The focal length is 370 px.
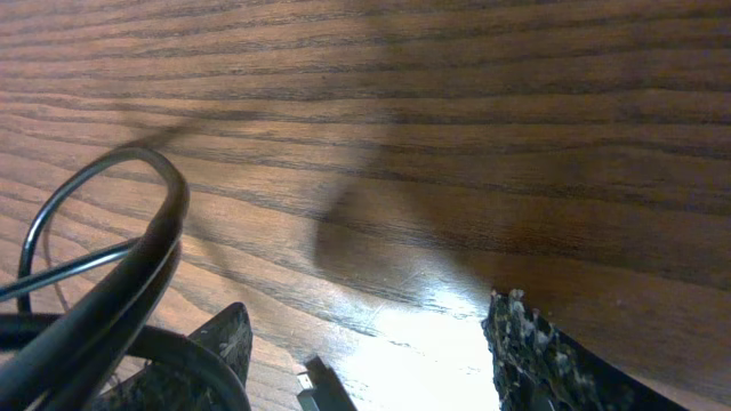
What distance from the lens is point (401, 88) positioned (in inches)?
3.82

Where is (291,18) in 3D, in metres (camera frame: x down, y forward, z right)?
(-0.053, 0.106, -0.020)

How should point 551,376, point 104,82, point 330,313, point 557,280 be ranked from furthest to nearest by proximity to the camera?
point 104,82 > point 330,313 > point 557,280 > point 551,376

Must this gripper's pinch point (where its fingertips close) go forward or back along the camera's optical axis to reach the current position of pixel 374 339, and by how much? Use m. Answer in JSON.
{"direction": "forward", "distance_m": 0.018}

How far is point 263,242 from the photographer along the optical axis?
0.12m

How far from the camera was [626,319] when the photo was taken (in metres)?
0.09

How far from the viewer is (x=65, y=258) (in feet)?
0.56

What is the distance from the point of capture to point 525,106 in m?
0.09

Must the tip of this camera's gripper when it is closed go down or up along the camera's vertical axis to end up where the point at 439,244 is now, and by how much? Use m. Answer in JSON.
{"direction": "up", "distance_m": 0.024}

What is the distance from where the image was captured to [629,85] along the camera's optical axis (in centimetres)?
7.8

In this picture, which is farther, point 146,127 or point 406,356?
point 146,127

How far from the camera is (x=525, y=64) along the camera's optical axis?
3.34 inches

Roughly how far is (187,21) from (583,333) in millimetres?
148

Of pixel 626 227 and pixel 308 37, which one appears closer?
pixel 626 227

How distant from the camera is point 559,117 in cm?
8.4

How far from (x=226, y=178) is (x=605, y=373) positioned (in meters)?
0.11

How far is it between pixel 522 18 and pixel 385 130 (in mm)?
41

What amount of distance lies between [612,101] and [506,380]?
0.222ft

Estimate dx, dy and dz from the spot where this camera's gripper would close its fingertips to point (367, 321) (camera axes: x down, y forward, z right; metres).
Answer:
(0.001, 0.018, 0.002)

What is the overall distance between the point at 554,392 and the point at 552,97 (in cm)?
6.1

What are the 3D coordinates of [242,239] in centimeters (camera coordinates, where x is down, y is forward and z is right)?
(1.2, 12.7, -4.1)

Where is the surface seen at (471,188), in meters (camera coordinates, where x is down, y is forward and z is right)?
(-0.004, 0.094, 0.028)

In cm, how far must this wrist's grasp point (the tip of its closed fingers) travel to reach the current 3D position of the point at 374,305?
1.7

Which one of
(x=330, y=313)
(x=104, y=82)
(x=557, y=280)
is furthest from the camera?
(x=104, y=82)

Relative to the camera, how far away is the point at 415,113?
97mm

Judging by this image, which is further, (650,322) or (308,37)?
(308,37)

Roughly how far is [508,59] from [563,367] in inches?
2.59
